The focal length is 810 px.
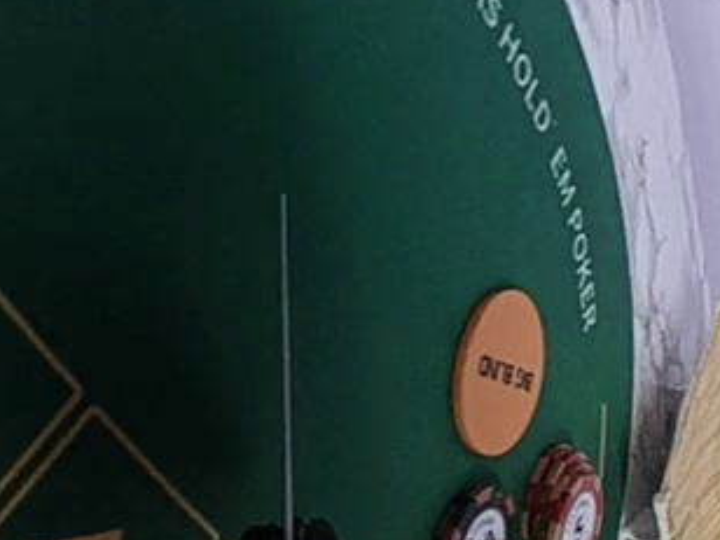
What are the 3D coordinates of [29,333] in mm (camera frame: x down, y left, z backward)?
(11, 51, -119)

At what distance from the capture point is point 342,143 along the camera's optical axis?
0.175 metres

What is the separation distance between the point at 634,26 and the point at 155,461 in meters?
0.295

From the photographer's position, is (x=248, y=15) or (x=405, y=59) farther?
(x=405, y=59)

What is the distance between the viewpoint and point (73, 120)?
122 mm

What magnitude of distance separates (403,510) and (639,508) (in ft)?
0.694

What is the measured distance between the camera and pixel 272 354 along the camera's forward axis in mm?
162

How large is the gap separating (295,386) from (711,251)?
0.365 meters

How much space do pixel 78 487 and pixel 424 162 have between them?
11.7 cm

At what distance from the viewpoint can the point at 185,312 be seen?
0.470 feet

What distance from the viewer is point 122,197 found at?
13.1 centimetres

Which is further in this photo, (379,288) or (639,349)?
(639,349)

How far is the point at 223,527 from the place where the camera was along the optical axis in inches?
6.02

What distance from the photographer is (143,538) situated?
0.453 ft

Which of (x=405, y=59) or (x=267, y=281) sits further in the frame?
(x=405, y=59)

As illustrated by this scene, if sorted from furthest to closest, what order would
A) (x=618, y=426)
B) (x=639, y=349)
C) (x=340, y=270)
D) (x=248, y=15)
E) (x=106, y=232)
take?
(x=639, y=349), (x=618, y=426), (x=340, y=270), (x=248, y=15), (x=106, y=232)

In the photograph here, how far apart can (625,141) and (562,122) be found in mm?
73

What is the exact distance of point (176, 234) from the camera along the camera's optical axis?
5.54 inches

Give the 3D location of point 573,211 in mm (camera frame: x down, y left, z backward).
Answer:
(-19, -75, -276)

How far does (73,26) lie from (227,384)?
72 millimetres

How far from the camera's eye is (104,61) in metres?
0.126

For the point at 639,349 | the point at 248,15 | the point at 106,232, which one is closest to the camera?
the point at 106,232

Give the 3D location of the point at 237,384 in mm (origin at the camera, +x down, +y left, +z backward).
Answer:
(22, 23, -154)
